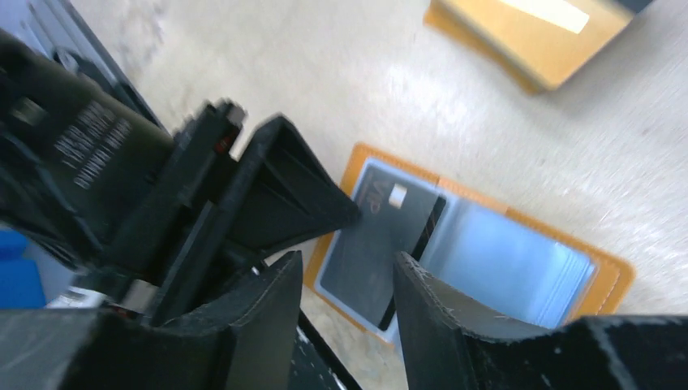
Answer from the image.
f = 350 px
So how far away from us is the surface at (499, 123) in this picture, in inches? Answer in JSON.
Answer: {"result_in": 7.3}
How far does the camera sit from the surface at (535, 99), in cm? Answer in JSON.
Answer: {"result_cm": 17.9}
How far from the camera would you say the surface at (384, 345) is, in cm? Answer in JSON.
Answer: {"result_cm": 21.4}
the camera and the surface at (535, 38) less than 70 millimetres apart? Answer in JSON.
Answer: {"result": false}
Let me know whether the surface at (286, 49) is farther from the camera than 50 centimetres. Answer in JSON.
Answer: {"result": false}
